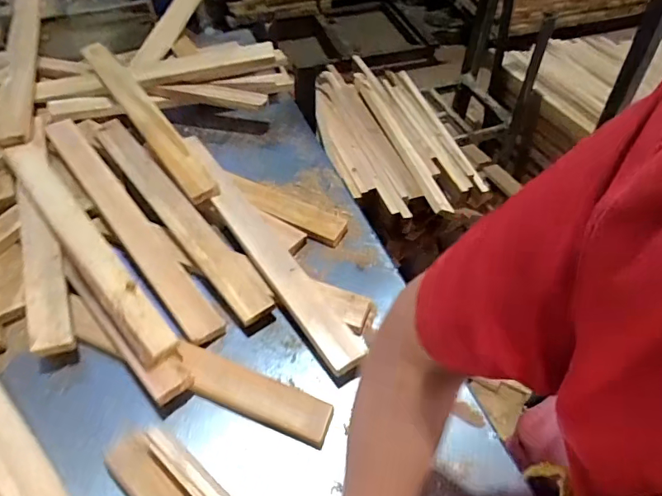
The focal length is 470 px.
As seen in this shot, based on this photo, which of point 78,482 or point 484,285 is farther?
point 78,482

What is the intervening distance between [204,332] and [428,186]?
0.69m

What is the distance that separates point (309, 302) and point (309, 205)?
230 millimetres

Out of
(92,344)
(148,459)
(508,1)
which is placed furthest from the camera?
(508,1)

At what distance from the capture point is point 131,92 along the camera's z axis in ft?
3.02

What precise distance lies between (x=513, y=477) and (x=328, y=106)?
1018 millimetres

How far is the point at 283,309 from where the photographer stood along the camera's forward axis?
691 millimetres

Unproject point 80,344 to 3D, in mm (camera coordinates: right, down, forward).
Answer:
(-353, 136, 651)

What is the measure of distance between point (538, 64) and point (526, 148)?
25.4 cm

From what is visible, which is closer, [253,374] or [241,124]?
[253,374]

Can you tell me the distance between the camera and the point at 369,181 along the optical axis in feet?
3.58

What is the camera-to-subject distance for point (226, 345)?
2.151 feet

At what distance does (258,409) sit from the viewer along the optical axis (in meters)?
0.57

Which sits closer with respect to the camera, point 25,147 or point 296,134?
point 25,147

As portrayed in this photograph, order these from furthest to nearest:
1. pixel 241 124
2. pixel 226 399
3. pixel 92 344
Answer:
1. pixel 241 124
2. pixel 92 344
3. pixel 226 399

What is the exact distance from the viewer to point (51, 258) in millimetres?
694

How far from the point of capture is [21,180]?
78.8 cm

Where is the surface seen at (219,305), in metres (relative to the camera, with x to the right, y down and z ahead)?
(-0.167, 0.087, 0.697)

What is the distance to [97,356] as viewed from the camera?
646 millimetres

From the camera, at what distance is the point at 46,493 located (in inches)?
20.26

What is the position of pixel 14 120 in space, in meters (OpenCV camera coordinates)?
(-0.578, -0.232, 0.846)

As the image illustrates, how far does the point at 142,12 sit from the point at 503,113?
3.856 ft

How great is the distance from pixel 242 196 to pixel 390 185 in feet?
1.33
